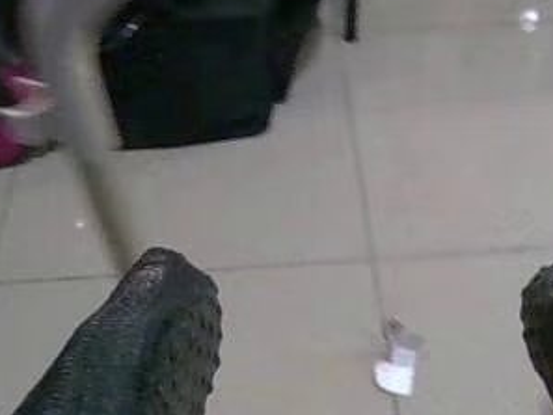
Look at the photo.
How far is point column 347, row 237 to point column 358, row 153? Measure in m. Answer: Approximately 0.171 m.
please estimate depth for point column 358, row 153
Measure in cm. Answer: Approximately 118.6 cm.
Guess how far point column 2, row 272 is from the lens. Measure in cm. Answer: Approximately 106.9 cm.
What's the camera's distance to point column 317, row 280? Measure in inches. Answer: Approximately 40.5 in.
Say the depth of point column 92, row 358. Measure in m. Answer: Approximately 0.074 m.
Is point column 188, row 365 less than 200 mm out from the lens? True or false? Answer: True.
